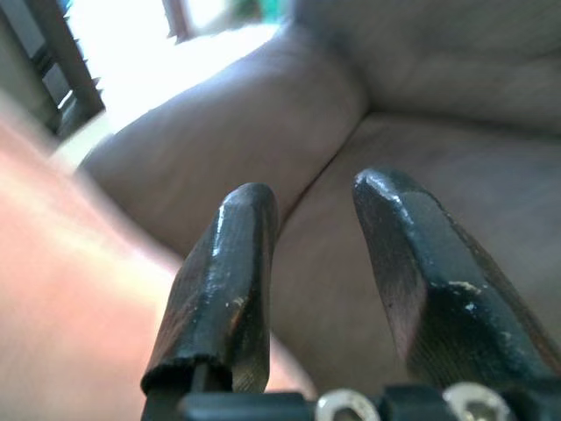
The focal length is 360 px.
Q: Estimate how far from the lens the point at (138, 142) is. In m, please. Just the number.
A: 0.471
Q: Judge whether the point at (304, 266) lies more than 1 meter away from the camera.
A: no
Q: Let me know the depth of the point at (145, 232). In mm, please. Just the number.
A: 405
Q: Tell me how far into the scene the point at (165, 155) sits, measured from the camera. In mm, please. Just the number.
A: 451
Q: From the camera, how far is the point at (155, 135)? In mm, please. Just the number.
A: 479
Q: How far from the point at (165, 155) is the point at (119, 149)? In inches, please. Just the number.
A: 2.7
